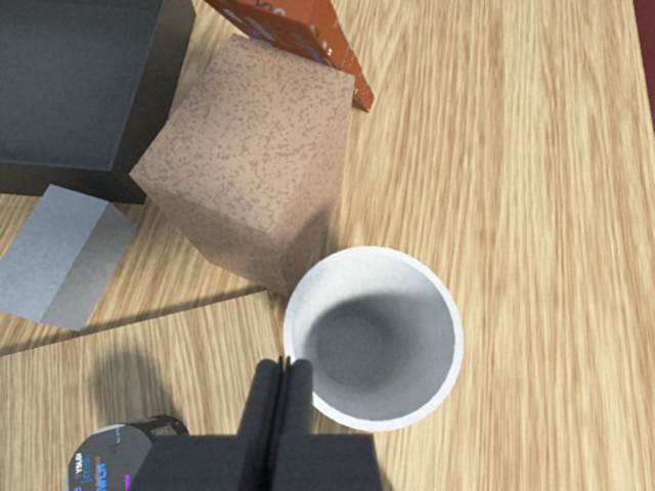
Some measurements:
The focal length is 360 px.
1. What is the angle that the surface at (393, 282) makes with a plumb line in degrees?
Around 6 degrees
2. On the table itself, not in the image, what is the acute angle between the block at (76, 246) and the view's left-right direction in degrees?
Around 73 degrees
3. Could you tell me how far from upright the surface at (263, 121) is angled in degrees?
Around 90 degrees
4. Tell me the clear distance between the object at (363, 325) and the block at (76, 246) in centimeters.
Around 13 centimeters
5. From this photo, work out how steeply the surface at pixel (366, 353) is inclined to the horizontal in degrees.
Around 0 degrees
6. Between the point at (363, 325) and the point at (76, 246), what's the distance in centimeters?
Around 17 centimeters
